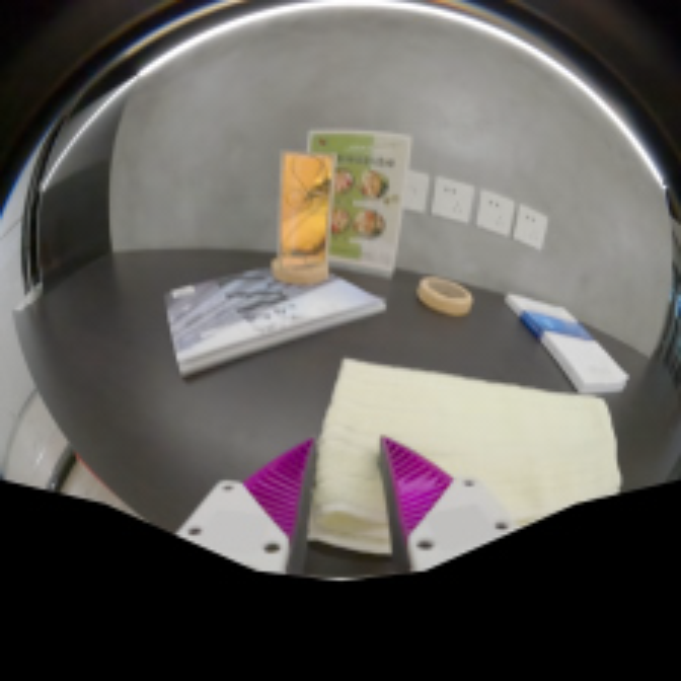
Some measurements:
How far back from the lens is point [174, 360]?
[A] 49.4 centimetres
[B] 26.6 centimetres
B
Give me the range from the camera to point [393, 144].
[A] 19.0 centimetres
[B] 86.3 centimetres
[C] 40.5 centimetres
C
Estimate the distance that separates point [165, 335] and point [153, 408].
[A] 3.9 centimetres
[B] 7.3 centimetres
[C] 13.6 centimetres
C
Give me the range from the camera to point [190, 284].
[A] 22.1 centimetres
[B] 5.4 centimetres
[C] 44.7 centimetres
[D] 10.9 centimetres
C
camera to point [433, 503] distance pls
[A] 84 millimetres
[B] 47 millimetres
A
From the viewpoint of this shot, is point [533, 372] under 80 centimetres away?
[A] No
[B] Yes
B
